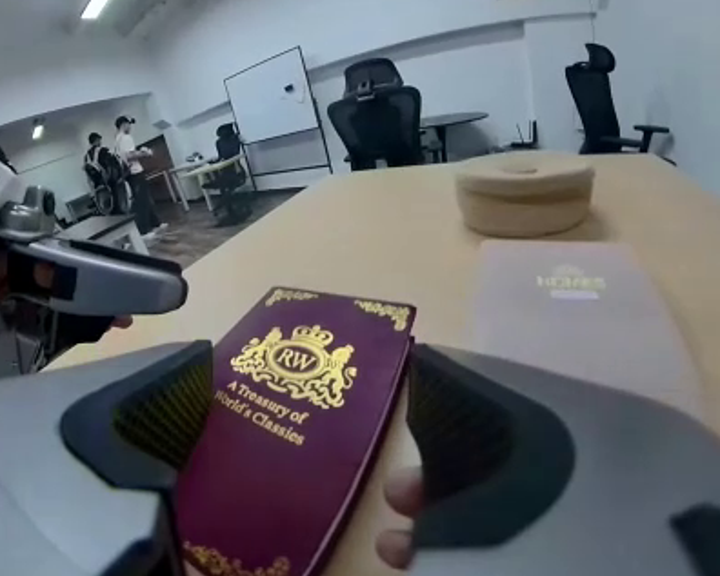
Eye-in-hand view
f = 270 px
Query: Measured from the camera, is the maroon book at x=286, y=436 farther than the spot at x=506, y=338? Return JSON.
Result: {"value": false}
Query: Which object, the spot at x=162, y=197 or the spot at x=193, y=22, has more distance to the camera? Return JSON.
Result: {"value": "spot at x=162, y=197"}
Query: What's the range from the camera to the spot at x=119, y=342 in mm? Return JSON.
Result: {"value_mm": 295}
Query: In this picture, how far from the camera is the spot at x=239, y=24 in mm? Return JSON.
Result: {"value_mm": 1980}
